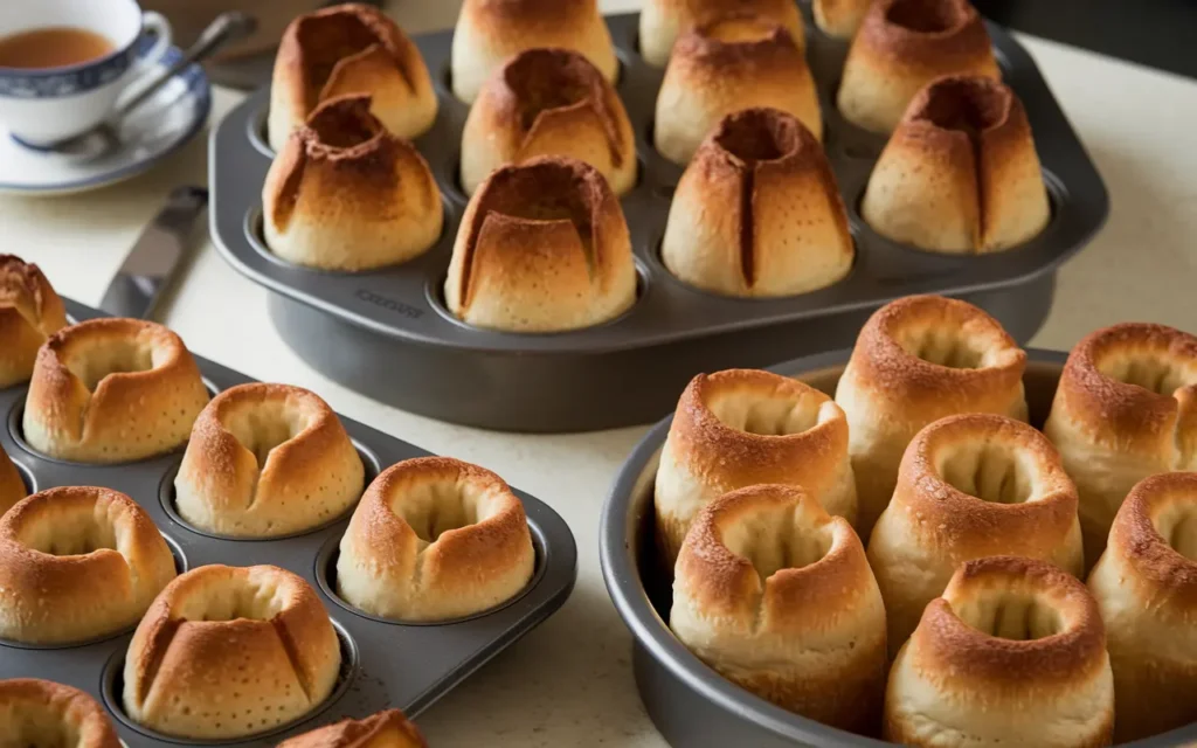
Prompt: Tell me how wide the tall popover at <784, 604> is.
Response: 6.1 cm

Prompt: Figure out whether the metal spoon at <194, 54> or the tall popover at <784, 604> is nearer the camera.
Response: the tall popover

Prompt: Please, the length of the tall popover at <784, 604>?
Response: 8.7 cm

